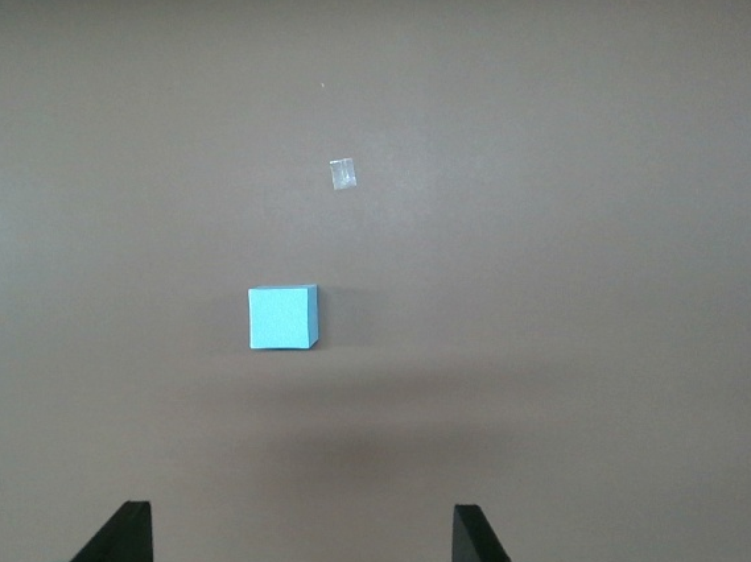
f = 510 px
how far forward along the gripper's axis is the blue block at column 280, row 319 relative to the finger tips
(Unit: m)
roughly 0.335 m
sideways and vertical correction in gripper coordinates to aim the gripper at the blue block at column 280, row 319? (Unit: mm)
left: 45 mm, up: 34 mm
